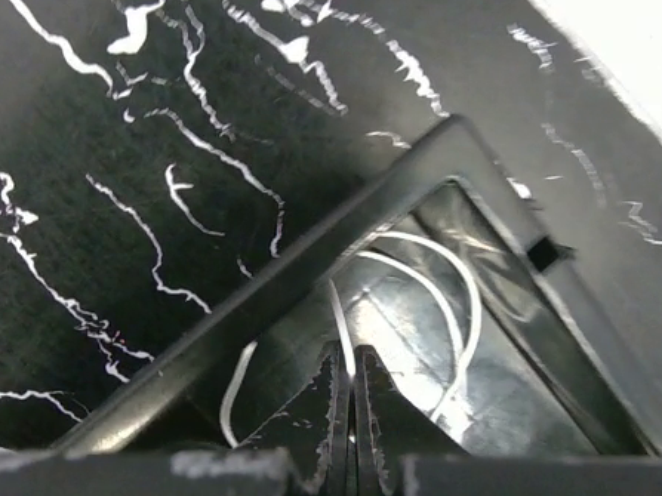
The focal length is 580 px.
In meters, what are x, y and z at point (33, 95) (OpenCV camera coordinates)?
(-0.092, -0.047, 0.185)

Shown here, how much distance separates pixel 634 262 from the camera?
20.7 centimetres

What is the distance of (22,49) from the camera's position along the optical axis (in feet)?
0.601

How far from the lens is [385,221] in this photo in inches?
4.61

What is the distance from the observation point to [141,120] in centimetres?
18.8

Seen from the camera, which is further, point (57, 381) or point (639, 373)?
point (57, 381)

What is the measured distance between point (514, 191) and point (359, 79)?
9.0 cm

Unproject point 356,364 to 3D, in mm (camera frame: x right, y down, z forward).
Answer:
(6, 26, 126)

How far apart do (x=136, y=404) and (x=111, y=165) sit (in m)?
0.097

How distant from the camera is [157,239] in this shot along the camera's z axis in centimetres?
19.3

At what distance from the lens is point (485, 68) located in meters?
0.195

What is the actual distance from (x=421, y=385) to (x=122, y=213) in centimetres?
11.7

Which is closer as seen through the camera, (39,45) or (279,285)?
(279,285)

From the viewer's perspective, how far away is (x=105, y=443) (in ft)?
0.387

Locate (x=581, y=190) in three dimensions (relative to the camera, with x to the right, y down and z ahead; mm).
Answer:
(89, -20, 203)

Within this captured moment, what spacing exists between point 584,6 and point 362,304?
0.412 ft

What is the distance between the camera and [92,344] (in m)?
0.194

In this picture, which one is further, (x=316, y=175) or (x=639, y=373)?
(x=316, y=175)

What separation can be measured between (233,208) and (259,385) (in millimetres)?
61

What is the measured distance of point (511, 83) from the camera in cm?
19.6

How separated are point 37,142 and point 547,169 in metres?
0.168
